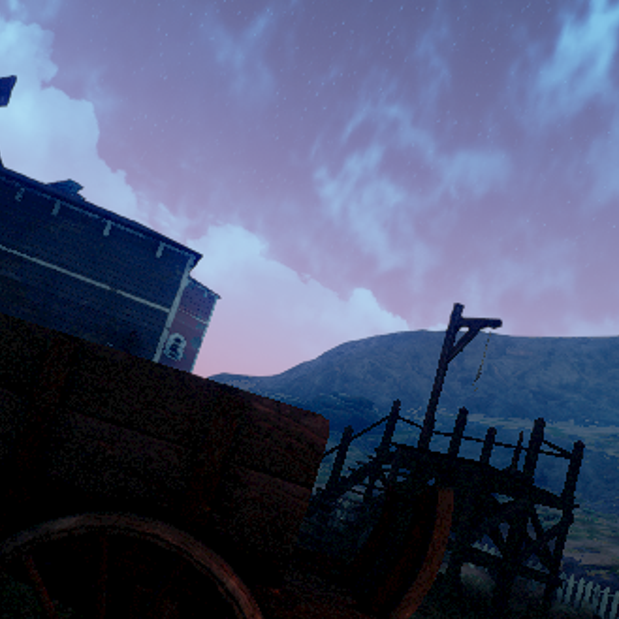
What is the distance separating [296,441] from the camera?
6.65 feet

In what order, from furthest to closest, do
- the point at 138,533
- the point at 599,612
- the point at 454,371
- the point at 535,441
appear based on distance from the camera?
the point at 454,371 → the point at 599,612 → the point at 535,441 → the point at 138,533

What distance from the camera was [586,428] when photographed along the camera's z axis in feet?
197

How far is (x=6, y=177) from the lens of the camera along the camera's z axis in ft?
59.7

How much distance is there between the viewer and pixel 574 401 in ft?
223

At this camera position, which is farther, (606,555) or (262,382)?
(262,382)

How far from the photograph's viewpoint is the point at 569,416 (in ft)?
212

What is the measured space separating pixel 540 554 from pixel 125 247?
48.3 feet

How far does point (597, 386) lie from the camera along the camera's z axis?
70.1 meters

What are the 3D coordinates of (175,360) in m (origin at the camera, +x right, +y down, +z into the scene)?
(-9.03, 3.53, 39.30)

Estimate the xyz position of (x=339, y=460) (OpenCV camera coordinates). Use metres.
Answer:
(0.58, 3.24, 12.57)

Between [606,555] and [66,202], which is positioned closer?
[66,202]

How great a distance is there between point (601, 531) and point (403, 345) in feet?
164

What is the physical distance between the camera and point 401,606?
213 cm

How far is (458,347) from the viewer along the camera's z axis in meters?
12.0

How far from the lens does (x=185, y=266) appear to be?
2007cm

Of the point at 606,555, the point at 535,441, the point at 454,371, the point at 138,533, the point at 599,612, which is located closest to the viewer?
the point at 138,533

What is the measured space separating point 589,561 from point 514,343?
57353 mm

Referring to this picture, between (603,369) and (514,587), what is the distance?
6501 centimetres

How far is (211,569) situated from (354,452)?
4981 cm

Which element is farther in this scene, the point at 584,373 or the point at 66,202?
the point at 584,373

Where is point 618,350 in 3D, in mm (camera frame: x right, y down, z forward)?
(36284, 5375, 74227)

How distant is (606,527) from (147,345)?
25814mm
